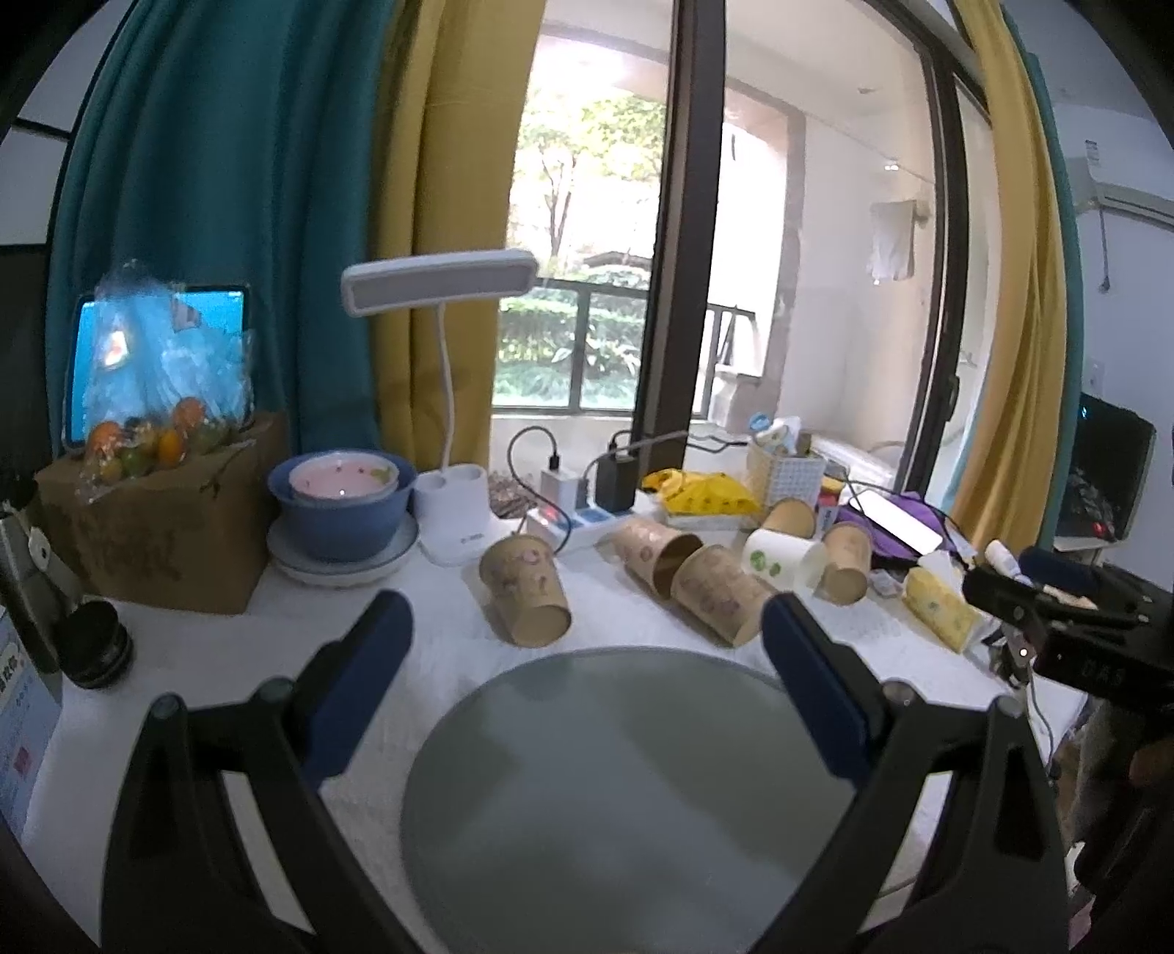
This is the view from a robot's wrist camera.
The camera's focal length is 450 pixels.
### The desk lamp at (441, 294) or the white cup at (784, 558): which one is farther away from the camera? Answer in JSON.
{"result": "white cup"}

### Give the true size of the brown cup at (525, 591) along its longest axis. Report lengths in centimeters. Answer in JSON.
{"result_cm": 10.1}

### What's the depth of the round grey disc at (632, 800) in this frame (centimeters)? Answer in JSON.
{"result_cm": 22.6}

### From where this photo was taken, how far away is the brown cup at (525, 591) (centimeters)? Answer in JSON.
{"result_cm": 35.5}

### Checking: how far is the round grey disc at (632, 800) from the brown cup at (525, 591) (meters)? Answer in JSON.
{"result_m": 0.185}

